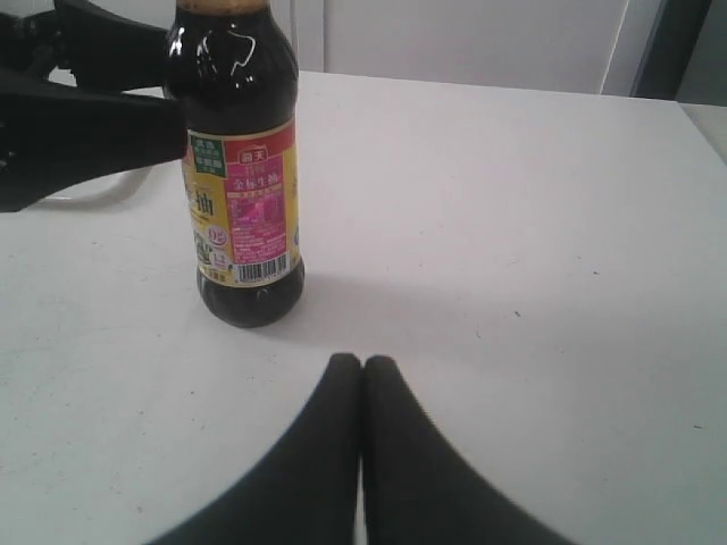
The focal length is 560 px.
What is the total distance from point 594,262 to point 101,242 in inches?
14.08

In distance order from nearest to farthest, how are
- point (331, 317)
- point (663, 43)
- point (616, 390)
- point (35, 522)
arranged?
1. point (35, 522)
2. point (616, 390)
3. point (331, 317)
4. point (663, 43)

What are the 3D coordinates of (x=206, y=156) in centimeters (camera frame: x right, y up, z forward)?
(-7.2, 4.4, 26.2)

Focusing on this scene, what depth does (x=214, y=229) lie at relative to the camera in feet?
0.951

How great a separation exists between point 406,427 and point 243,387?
238mm

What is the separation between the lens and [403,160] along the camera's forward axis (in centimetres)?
52.2

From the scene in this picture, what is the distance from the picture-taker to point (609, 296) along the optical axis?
0.378 m

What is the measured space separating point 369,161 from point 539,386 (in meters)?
0.273

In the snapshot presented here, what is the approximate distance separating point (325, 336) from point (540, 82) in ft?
3.089

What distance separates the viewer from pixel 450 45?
3.575ft

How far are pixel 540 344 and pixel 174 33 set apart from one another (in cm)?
26.2

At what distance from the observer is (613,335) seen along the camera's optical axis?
1.147ft

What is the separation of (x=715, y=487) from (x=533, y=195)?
0.862ft

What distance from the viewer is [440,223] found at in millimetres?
441

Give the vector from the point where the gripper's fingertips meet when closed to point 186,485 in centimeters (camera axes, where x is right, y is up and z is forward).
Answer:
(-8.1, -7.8, 14.3)

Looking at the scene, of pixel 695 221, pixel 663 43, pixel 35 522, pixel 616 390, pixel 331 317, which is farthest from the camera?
pixel 663 43

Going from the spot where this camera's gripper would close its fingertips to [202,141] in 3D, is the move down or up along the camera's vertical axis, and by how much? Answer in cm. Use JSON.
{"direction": "up", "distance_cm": 8.2}

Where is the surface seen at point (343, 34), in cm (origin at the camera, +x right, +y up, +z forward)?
(-3.5, 42.3, 110.5)

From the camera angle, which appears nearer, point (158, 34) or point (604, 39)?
point (158, 34)

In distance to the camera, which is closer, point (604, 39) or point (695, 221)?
point (695, 221)

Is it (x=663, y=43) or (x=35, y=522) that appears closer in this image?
(x=35, y=522)

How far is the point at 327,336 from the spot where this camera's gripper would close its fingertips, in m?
0.223

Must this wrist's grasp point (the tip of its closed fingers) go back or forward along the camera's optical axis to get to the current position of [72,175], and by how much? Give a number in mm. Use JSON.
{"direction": "forward", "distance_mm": 77}

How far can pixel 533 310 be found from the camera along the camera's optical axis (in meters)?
0.365

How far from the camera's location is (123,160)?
20.5cm

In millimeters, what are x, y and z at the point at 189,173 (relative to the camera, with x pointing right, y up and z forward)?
(-84, 37, 274)

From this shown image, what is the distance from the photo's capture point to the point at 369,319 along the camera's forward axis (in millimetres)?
353
